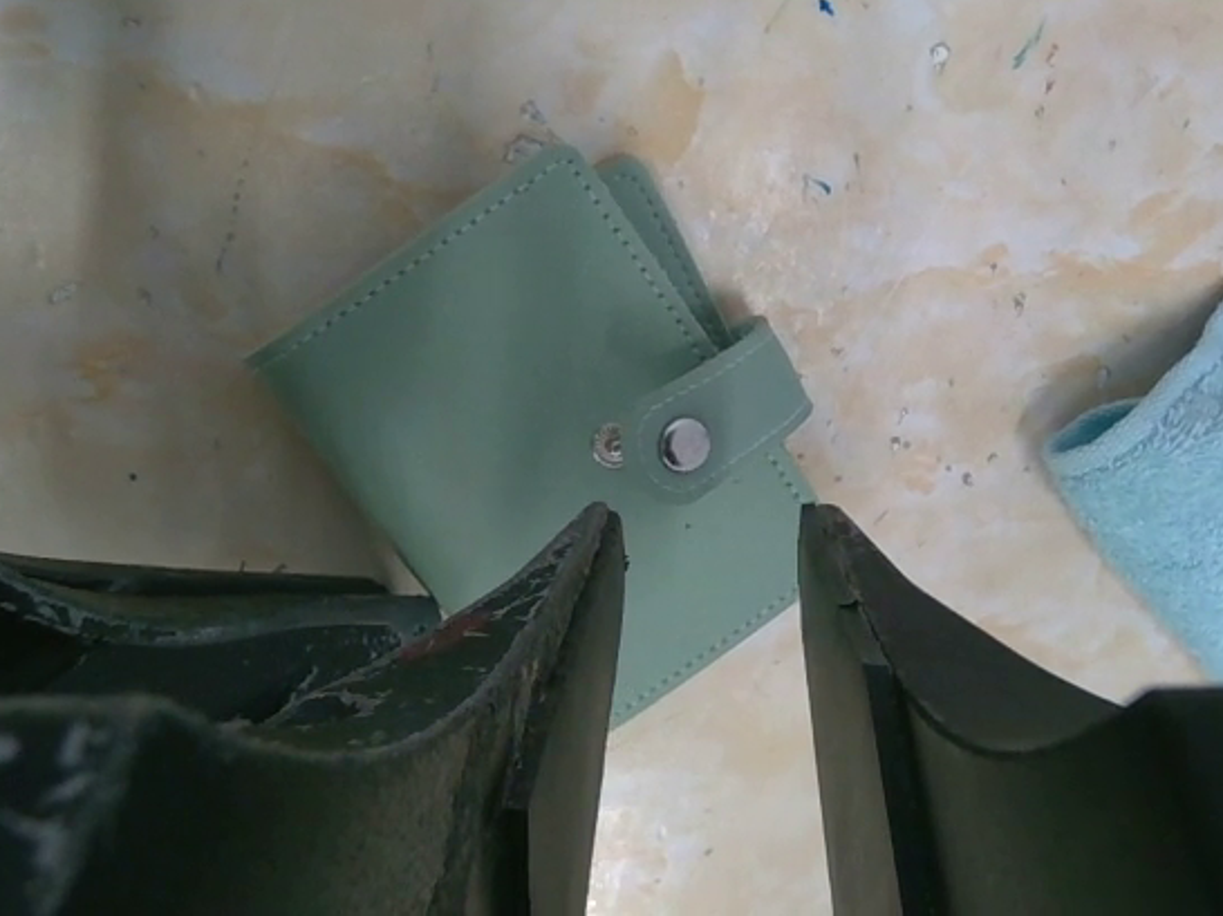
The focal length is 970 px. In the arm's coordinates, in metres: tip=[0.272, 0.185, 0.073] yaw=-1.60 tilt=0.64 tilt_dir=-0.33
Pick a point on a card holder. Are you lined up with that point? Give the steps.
Card holder: at (540, 379)
Where the gripper would land if lowered vertically: (681, 456)
Gap right in the image ≈ -0.024 m
Gap up in the image ≈ 0.012 m
Image right, in the arm's axes = (cos(yaw), sin(yaw)) = (cos(-1.60), sin(-1.60)) = (-0.029, -1.000)
Image up, in the arm's axes = (-sin(yaw), cos(yaw)) = (1.000, -0.029)
Move = gap right × image right + gap up × image up = -0.024 × (-0.029, -1.000) + 0.012 × (1.000, -0.029) = (0.013, 0.024) m
Goal = tip + move = (0.272, 0.185) + (0.013, 0.024) = (0.285, 0.209) m
Length of the move = √(0.013² + 0.024²) = 0.027 m
Lined up (within 0.02 m)? 0.027 ≥ 0.02, so no
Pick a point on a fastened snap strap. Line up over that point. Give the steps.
Fastened snap strap: at (713, 428)
Where the gripper would land if lowered vertically: (681, 456)
Gap right in the image ≈ 0.007 m
Gap up in the image ≈ 0.004 m
Image right, in the arm's axes = (cos(yaw), sin(yaw)) = (cos(-1.60), sin(-1.60)) = (-0.029, -1.000)
Image up, in the arm's axes = (-sin(yaw), cos(yaw)) = (1.000, -0.029)
Move = gap right × image right + gap up × image up = 0.007 × (-0.029, -1.000) + 0.004 × (1.000, -0.029) = (0.004, -0.007) m
Goal = tip + move = (0.272, 0.185) + (0.004, -0.007) = (0.276, 0.178) m
Length of the move = √(0.004² + (-0.007)²) = 0.008 m
Lined up before the move (within 0.02 m)? 0.008 < 0.02, so yes
